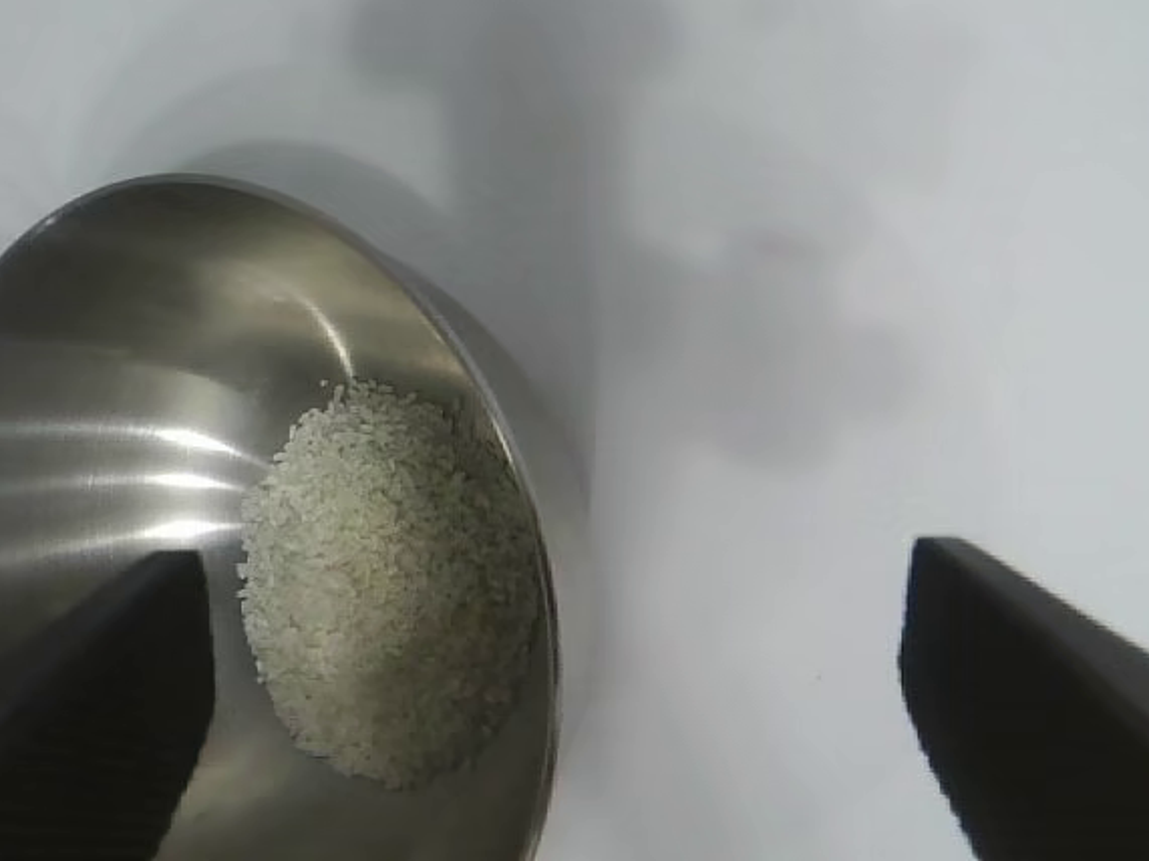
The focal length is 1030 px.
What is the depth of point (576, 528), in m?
0.26
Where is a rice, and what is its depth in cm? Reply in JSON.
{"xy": [391, 598], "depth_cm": 30.3}
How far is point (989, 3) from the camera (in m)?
0.25
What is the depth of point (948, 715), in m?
0.11
